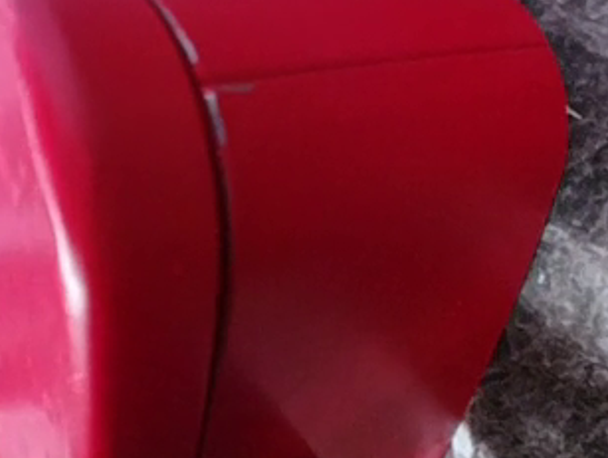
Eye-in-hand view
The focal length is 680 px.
Q1. Where in the image can you see the red box?
A1. (216, 189)

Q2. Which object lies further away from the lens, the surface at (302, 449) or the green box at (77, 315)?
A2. I can't find the green box in this picture.

